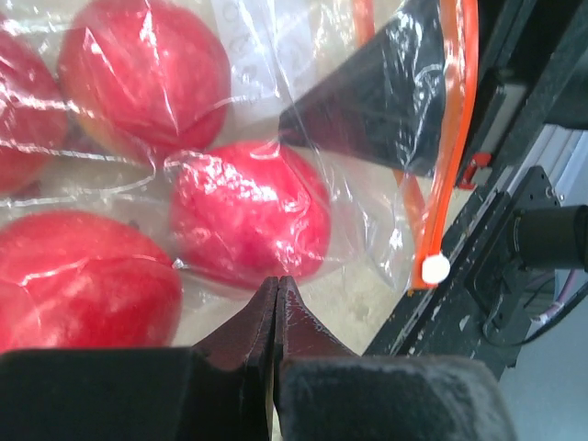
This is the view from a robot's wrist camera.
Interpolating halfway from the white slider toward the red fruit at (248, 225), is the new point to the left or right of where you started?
Left.
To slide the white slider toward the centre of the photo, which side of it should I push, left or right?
Right.
